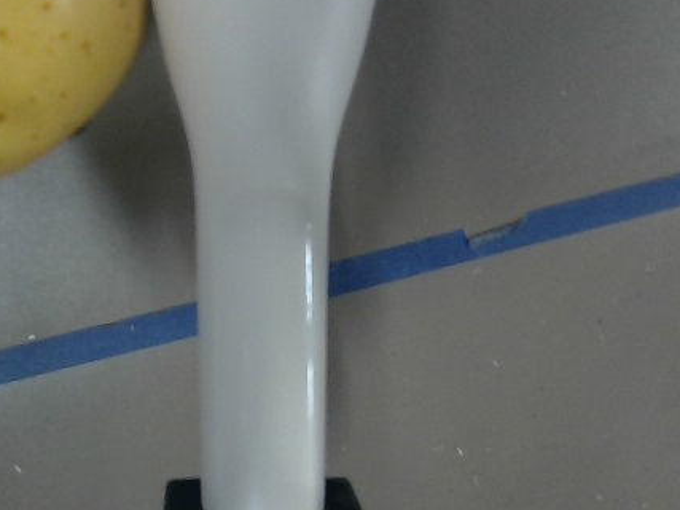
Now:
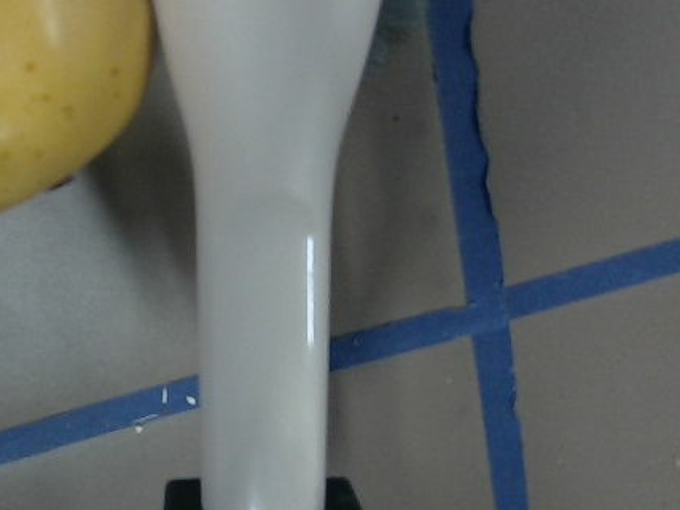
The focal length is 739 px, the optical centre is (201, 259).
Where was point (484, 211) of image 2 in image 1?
hidden
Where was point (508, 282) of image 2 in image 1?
hidden
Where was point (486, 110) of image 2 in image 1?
hidden
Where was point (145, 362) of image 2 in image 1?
out of view
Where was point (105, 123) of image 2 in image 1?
moved
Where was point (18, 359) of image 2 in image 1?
out of view
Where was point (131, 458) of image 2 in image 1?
out of view
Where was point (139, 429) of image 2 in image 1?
out of view
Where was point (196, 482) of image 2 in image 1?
on the gripper
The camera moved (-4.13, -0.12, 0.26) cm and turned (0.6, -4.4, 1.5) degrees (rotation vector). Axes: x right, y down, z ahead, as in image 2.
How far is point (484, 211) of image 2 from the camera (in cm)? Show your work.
Match in image 1: hidden, so can't triangulate
Estimated depth ≈ 17.3 cm
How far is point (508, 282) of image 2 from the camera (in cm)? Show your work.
Match in image 1: hidden, so can't triangulate
Estimated depth ≈ 18.2 cm
